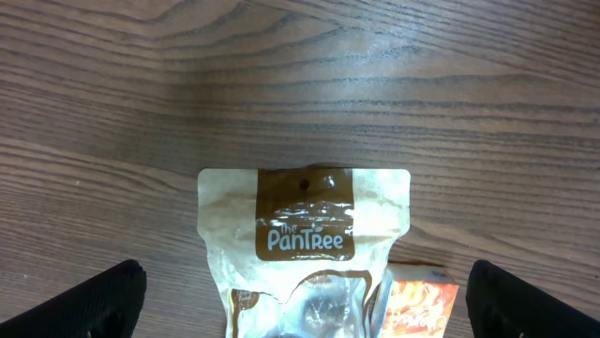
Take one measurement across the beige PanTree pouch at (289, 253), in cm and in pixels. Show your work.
Real span ~ 13.4 cm
Endpoints: (207, 253), (388, 253)
Apparent span = 388 - 207 = 181 px
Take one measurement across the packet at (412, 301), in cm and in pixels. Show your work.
Real span ~ 5.7 cm
Endpoints: (376, 299), (451, 305)
Apparent span = sqrt((451 - 376)**2 + (305 - 299)**2) = 75 px
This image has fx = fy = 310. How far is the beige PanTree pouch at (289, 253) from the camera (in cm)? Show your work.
Distance = focal length * real span / apparent span = 310 * 13.4 / 181 = 23.0 cm
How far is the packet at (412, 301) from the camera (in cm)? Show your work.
Distance = focal length * real span / apparent span = 310 * 5.7 / 75 = 23.6 cm
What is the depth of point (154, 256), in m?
0.24
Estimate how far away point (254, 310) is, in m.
0.25
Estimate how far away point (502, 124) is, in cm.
21.4
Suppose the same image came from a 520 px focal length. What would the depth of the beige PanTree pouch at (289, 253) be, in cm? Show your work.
Distance = focal length * real span / apparent span = 520 * 13.4 / 181 = 38.5 cm
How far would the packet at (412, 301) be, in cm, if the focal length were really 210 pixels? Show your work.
Distance = focal length * real span / apparent span = 210 * 5.7 / 75 = 16.0 cm
